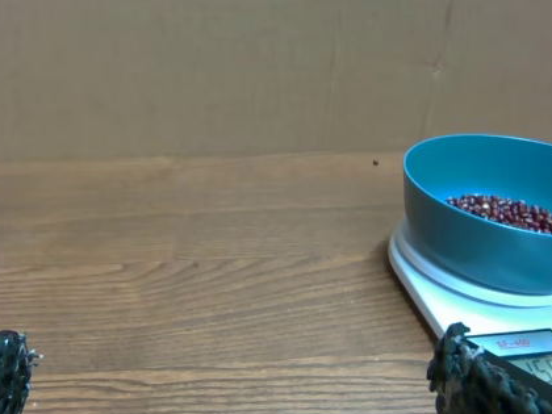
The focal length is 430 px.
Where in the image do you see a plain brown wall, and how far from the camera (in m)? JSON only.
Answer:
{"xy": [208, 58], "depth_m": 0.553}

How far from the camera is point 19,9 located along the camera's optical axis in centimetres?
49.2

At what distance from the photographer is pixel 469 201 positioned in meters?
0.410

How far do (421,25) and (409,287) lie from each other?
379mm

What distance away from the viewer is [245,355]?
308 millimetres

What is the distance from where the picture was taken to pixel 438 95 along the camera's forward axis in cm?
62.3

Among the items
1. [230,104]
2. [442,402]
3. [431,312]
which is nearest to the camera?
[442,402]

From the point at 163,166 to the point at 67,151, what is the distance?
146 mm

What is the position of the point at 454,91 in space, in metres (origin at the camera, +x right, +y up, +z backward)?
(0.249, 0.163, -0.623)

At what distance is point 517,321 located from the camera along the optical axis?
12.57 inches

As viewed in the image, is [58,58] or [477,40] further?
[477,40]

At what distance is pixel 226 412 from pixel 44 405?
0.389ft

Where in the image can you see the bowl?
[526,224]

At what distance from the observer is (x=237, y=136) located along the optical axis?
611 millimetres

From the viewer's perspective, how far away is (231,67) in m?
0.563

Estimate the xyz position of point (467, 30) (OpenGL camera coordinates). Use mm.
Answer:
(250, 233, -583)

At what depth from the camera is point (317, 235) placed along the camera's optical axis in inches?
17.52

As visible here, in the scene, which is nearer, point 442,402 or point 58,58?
point 442,402

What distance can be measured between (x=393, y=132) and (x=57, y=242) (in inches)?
18.77
